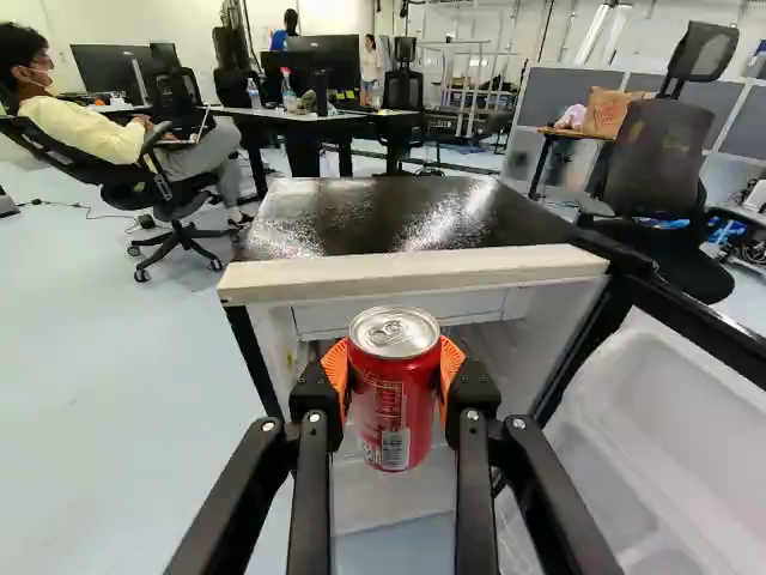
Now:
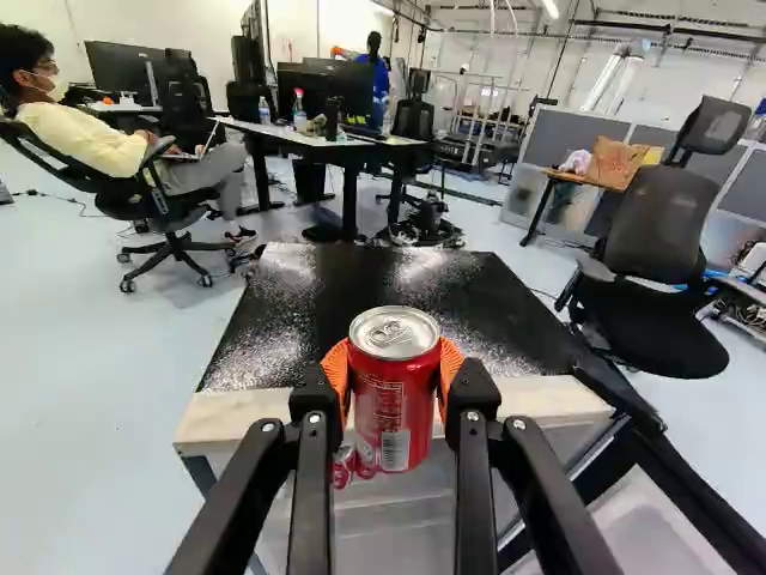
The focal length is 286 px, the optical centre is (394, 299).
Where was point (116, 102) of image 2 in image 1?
[107, 103]
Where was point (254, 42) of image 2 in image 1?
[235, 32]
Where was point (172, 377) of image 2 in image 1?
[194, 352]
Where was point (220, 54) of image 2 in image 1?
[203, 50]
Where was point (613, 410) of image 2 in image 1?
[608, 262]
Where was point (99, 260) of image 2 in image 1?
[108, 257]
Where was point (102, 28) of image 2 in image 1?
[84, 36]
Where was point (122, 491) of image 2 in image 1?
[159, 451]
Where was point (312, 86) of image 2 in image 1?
[298, 65]
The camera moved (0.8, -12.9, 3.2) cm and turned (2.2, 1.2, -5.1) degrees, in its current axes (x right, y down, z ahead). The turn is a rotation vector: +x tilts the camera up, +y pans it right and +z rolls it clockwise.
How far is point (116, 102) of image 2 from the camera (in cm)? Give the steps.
In image 1: (107, 103)
Lens distortion: too large to triangulate
Estimated depth ≈ 238.4 cm
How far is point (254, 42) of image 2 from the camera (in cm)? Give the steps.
In image 1: (235, 32)
Lens distortion: too large to triangulate
Estimated depth ≈ 350.5 cm
